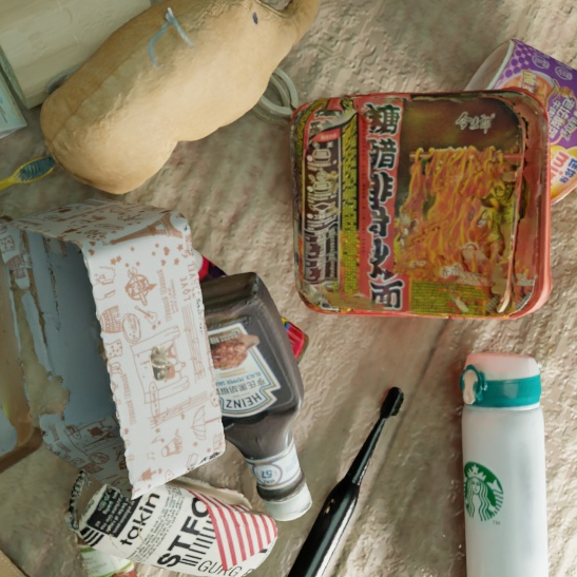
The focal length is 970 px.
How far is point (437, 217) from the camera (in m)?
0.678
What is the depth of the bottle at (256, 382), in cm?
70.3
